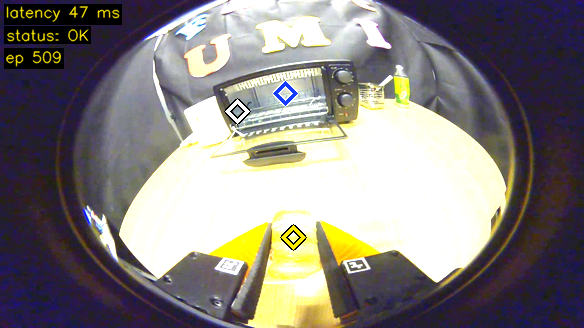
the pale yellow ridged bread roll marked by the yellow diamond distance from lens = 11 cm
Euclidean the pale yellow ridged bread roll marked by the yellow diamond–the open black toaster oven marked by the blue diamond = 52 cm
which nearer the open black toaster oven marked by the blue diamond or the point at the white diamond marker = the point at the white diamond marker
